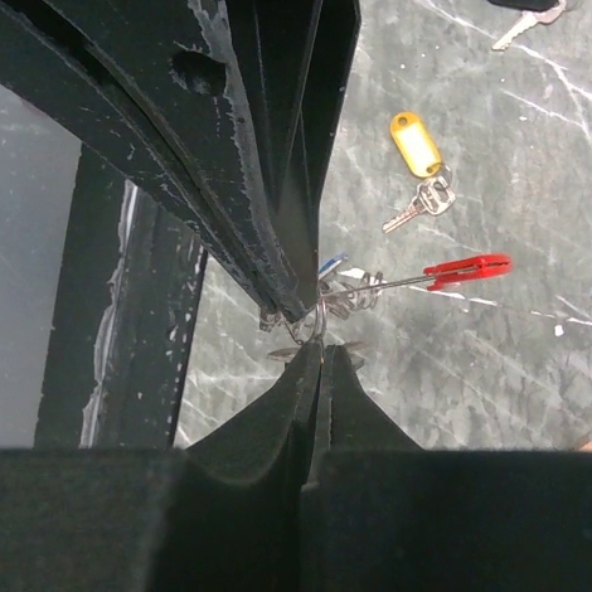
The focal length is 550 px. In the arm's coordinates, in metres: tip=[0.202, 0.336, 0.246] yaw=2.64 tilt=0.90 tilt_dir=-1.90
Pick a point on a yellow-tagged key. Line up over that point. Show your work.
Yellow-tagged key: pixel (411, 135)
Where the gripper would land: (410, 317)
Gap right in the image: about 0.001 m
Gap up in the image: about 0.125 m
Image right, in the arm's axes = (cos(yaw), sin(yaw)) = (cos(2.64), sin(2.64)) = (-0.877, 0.481)
Image up, in the arm's axes = (-sin(yaw), cos(yaw)) = (-0.481, -0.877)
Move = gap right * image right + gap up * image up = 0.001 * (-0.877, 0.481) + 0.125 * (-0.481, -0.877) = (-0.061, -0.109) m
Goal = tip + move = (0.202, 0.336) + (-0.061, -0.109) = (0.141, 0.227) m
Length of the move = sqrt((-0.061)^2 + (-0.109)^2) = 0.125 m
Lined up before the move (within 0.02 m)? 0.125 >= 0.02, so no
